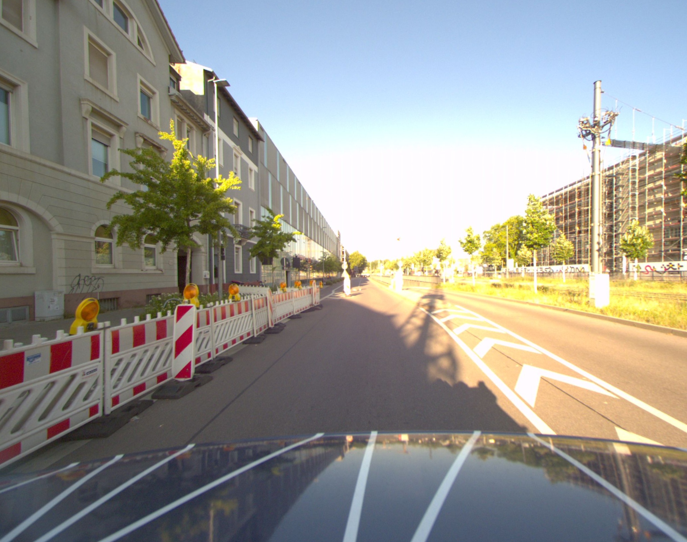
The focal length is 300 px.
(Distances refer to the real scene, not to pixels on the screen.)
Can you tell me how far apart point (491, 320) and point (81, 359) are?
9864mm

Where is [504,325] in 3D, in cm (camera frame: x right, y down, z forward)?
(500, 168, 890)

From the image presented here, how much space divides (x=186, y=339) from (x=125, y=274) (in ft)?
39.0

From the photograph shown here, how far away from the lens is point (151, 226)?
10.9m

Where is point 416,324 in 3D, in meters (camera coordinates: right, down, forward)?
(2.44, 1.75, 9.70)

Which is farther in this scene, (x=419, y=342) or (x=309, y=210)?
(x=309, y=210)

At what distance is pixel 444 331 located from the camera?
832 centimetres

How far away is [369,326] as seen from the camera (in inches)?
386

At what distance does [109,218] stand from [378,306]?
475 inches

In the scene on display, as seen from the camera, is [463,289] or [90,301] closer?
[90,301]

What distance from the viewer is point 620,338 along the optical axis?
638 cm

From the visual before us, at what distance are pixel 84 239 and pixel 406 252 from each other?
197 ft

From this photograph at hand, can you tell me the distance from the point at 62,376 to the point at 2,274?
992 centimetres

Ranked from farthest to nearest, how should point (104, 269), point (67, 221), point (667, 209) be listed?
point (667, 209) → point (104, 269) → point (67, 221)

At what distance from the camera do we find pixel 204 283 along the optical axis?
20732 mm

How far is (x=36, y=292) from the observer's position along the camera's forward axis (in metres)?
10.8

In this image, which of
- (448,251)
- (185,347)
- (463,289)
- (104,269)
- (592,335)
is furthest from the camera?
(448,251)

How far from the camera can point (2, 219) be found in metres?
10.5

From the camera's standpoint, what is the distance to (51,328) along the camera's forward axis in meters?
10.2

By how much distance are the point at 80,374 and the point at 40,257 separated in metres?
10.5

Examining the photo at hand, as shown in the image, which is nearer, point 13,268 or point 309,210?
point 13,268

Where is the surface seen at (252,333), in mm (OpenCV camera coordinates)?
(-2111, 1494, 7493)

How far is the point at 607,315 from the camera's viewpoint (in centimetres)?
869
